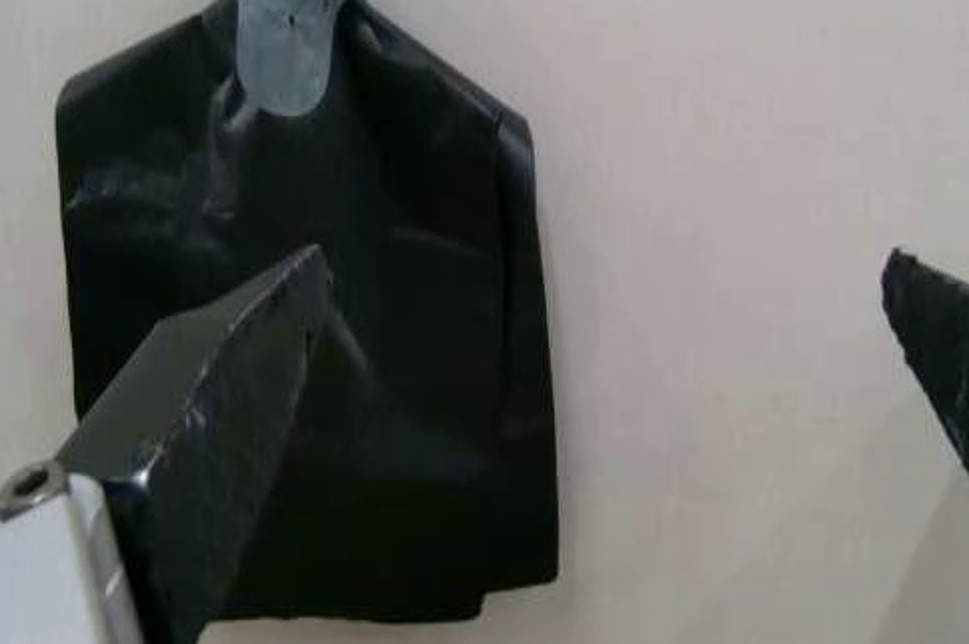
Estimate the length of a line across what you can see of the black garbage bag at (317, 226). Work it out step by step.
Actual span: about 31.4 cm
Endpoints: (64, 245), (533, 210)
Span in pixels = sqrt((533 - 64)^2 + (245 - 210)^2) = 470 px
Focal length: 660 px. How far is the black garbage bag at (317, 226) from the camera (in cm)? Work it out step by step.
Depth = focal length * actual span / span in pixels = 660 * 31.4 / 470 = 44.1 cm
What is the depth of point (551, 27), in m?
0.465
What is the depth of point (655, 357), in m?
0.517
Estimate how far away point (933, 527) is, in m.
0.544
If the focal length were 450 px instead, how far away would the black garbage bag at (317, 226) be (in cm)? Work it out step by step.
Depth = focal length * actual span / span in pixels = 450 * 31.4 / 470 = 30.1 cm
